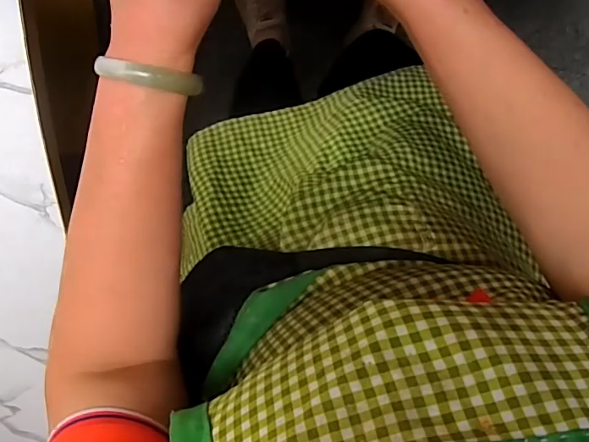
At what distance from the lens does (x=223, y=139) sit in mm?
638

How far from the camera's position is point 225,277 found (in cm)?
39.8

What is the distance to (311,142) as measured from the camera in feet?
1.978

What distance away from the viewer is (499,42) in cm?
27.3

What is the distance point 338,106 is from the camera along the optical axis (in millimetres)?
615

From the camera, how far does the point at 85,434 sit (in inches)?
10.21

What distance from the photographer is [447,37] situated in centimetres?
27.7

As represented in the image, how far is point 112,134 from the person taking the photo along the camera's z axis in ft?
0.961

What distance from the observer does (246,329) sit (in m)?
0.369
